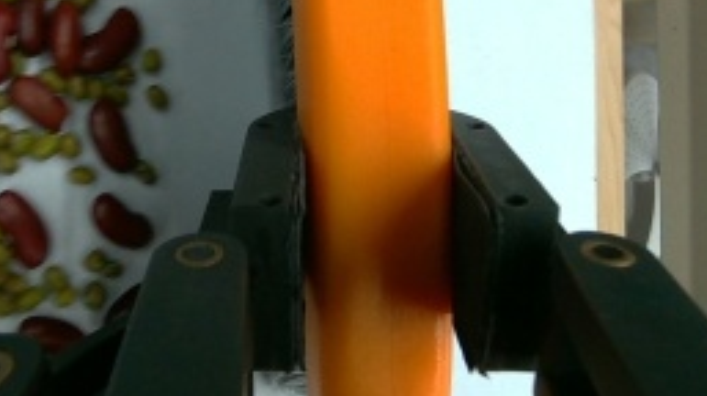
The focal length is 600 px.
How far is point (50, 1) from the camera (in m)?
0.12
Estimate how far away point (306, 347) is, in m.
0.09
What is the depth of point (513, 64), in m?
0.24
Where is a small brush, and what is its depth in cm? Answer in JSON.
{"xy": [364, 67], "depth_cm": 8.3}
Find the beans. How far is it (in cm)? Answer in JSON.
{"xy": [39, 103], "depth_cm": 11.3}
